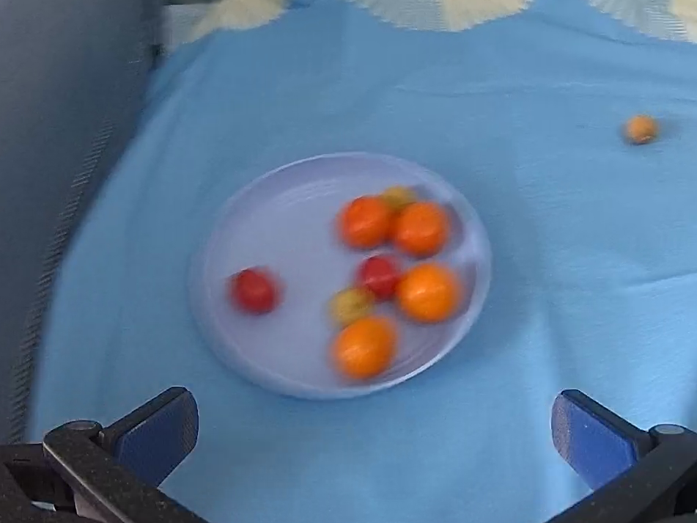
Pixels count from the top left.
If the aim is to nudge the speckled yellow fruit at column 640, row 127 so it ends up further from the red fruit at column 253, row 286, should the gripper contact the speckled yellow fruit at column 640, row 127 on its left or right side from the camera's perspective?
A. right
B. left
B
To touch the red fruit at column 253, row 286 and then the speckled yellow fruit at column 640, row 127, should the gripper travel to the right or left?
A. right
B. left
A
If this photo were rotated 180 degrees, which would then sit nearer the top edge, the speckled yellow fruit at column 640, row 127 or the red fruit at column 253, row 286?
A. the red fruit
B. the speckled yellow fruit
A
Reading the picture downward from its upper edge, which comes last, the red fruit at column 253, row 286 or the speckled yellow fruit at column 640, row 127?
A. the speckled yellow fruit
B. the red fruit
B
